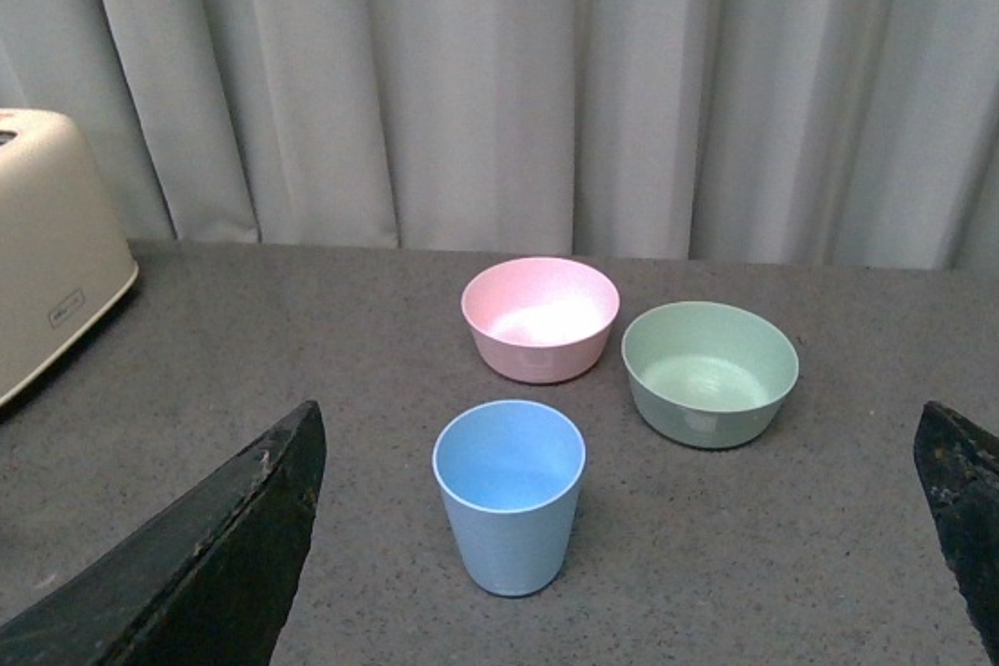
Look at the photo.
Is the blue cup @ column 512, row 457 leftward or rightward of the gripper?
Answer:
left
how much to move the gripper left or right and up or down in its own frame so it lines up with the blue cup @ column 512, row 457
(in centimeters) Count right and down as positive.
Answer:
(-2.9, 23.5)
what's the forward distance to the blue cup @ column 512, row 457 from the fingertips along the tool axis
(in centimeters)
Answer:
22.5
